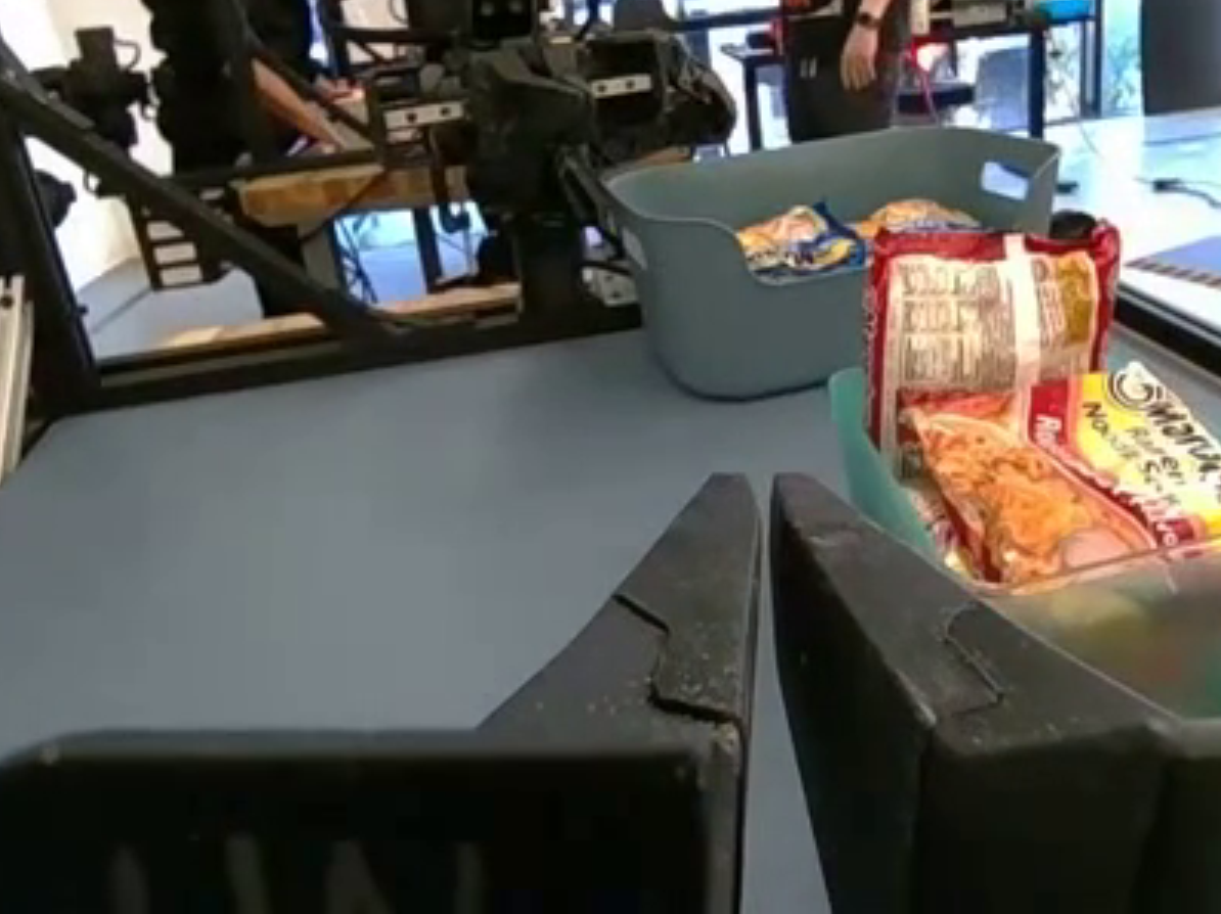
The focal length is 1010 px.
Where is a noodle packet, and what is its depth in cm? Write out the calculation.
Pixel: (986, 302)
Edge pixels: (869, 353), (1105, 343)
Size in pixels = sqrt((1105 - 869)**2 + (353 - 343)**2) = 236 px
Actual size ~ 9.9 cm
Distance = focal length * actual size / size in pixels = 1010 * 9.9 / 236 = 42.4 cm
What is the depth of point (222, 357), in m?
0.833
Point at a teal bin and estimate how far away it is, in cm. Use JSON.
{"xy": [1191, 627], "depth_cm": 30.7}
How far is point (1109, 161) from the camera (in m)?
4.715
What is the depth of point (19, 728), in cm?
41.6
